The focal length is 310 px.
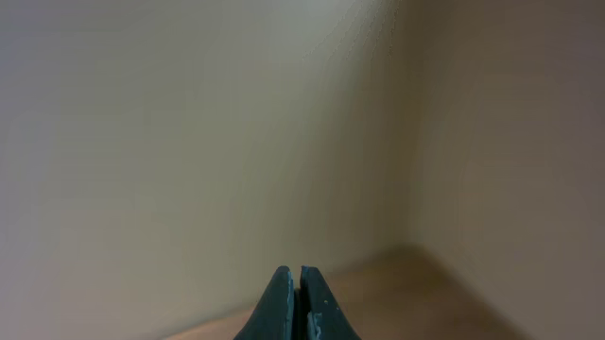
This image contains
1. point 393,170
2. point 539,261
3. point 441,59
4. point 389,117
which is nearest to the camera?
point 539,261

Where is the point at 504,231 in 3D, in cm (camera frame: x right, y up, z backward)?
(36.4, -11.1, -54.0)

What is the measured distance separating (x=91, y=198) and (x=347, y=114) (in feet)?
1.555

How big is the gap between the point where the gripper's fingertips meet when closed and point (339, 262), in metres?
0.705

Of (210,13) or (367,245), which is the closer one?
(210,13)

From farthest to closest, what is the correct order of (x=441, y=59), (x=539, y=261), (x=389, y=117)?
(x=389, y=117)
(x=441, y=59)
(x=539, y=261)

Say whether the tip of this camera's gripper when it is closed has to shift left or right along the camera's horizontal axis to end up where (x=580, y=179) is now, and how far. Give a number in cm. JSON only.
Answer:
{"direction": "right", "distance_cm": 38.5}

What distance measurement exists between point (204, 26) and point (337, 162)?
0.355 metres

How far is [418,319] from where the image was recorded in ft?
2.070

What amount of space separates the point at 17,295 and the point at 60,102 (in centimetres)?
34.0

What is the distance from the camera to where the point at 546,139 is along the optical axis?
0.446 m

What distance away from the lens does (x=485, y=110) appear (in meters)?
0.527

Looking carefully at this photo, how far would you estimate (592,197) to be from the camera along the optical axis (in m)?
0.408

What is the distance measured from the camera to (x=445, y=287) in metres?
0.699

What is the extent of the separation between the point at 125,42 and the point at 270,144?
0.274m

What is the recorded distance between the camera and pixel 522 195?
496mm

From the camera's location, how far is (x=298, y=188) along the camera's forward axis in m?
0.636

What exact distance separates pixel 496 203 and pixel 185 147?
552 millimetres

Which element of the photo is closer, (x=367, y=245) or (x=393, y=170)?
(x=393, y=170)

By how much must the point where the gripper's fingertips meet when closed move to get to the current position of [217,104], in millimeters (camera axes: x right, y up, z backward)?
(-134, 142, -410)

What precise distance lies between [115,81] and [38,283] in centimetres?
37.0

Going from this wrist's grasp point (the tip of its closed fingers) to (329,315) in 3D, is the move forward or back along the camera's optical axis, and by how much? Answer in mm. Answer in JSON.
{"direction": "back", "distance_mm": 31}

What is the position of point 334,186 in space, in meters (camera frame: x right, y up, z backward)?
(0.076, -0.038, -0.668)

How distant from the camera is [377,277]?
744 millimetres

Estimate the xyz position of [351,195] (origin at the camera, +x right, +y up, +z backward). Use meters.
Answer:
(0.118, -0.059, -0.696)

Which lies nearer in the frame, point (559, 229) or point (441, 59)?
point (559, 229)

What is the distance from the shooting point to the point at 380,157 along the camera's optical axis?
687 mm
